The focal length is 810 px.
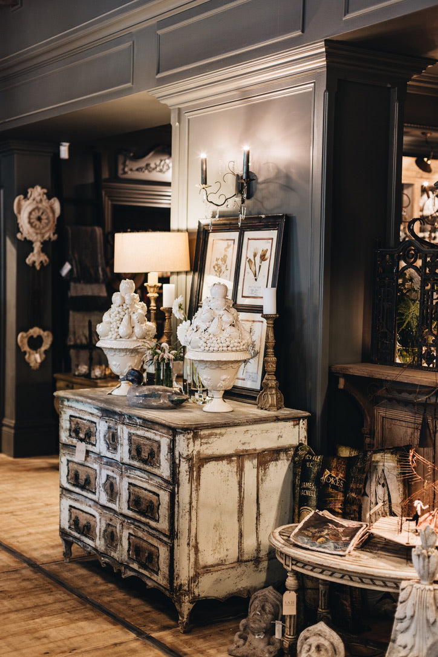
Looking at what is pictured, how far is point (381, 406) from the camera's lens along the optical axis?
377 centimetres

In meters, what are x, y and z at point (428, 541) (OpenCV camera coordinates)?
(0.72, 0.73, 2.78)

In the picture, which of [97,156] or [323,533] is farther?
[97,156]

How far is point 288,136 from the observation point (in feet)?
12.9

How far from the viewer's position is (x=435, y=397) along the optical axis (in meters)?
3.42

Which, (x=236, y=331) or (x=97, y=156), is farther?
(x=97, y=156)

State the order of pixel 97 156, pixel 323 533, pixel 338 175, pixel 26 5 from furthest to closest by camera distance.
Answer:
pixel 97 156
pixel 26 5
pixel 338 175
pixel 323 533

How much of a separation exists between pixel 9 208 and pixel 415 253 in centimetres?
433

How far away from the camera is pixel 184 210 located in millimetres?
4648

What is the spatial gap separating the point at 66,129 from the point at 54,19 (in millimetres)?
891

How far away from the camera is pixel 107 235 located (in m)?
7.00

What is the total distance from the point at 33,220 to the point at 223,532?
4.06m

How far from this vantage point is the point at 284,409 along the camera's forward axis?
3795mm

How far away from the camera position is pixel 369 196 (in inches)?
154

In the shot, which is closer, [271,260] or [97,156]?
[271,260]

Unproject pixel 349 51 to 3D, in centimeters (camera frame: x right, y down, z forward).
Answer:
(60, -126, 370)

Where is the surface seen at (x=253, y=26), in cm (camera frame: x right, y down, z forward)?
(17, -149, 400)

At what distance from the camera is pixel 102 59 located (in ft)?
16.9

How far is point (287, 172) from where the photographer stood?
155 inches

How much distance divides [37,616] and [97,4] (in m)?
3.59

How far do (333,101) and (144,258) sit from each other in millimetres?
1305

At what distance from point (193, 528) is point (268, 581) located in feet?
1.67

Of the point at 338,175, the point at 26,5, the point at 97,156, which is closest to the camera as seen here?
the point at 338,175
